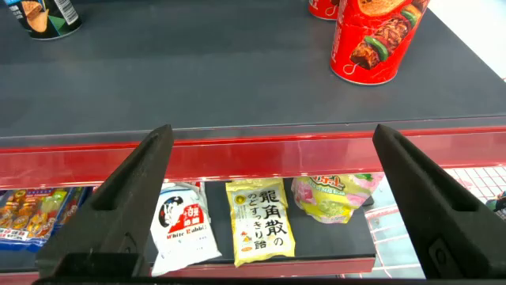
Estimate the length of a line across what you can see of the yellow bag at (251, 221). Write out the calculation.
True size ≈ 11.7 cm
Edges: (231, 224), (287, 218)
Size in the image = √((287 − 231)² + (224 − 218)²) = 56 px
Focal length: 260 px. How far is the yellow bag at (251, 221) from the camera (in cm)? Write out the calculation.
Distance = focal length × true size ÷ size in the image = 260 × 11.7 ÷ 56 = 54.3 cm
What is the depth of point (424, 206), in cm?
8.4
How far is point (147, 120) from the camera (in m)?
0.223
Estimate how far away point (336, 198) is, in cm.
49.7
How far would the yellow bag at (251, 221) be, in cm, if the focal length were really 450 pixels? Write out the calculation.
Distance = focal length × true size ÷ size in the image = 450 × 11.7 ÷ 56 = 94.0 cm
